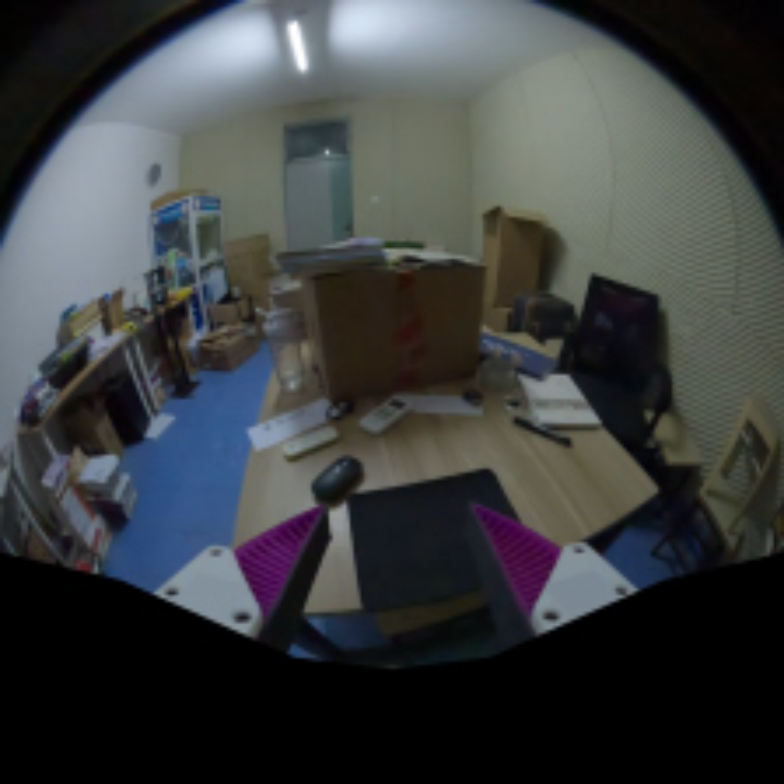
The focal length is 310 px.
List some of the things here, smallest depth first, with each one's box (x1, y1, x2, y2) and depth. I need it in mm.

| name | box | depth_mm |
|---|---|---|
| black mouse pad | [350, 469, 518, 612] | 393 |
| black computer mouse | [312, 455, 364, 504] | 484 |
| white remote control | [284, 427, 340, 458] | 607 |
| white paper sheet | [248, 399, 329, 452] | 636 |
| large cardboard box | [304, 266, 486, 402] | 664 |
| white remote control | [360, 396, 410, 434] | 674 |
| open notebook | [518, 374, 602, 427] | 684 |
| clear plastic bottle | [262, 308, 304, 392] | 700 |
| white paper sheet | [402, 396, 483, 416] | 728 |
| black office chair | [560, 276, 672, 476] | 1270 |
| white paper sheet | [144, 413, 175, 441] | 1907 |
| large cardboard box | [483, 206, 546, 308] | 1961 |
| large cardboard box | [200, 326, 259, 371] | 2517 |
| large cardboard box | [224, 234, 280, 308] | 2933 |

